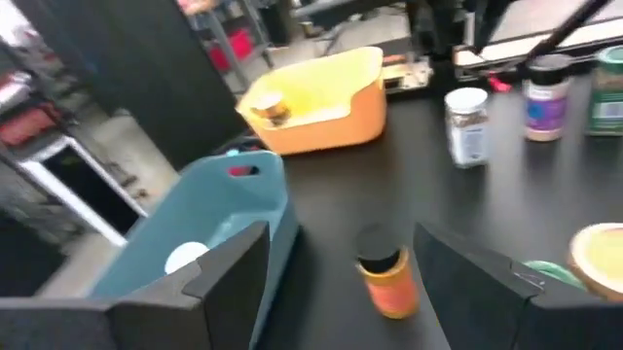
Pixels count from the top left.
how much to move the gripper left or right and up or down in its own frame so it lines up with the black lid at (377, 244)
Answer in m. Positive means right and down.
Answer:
[0.046, 0.098]
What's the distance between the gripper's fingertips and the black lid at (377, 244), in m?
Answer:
0.186
